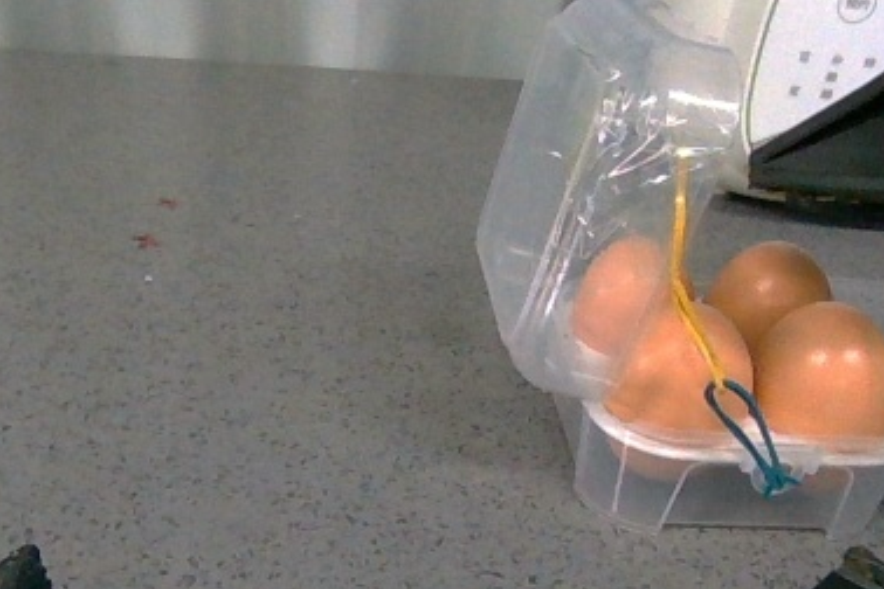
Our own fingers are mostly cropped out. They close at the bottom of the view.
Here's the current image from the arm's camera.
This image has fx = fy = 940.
Please estimate the fingertips' distance from the smooth orange-brown egg seen at column 620, row 283. Roughly is fine. 16 centimetres
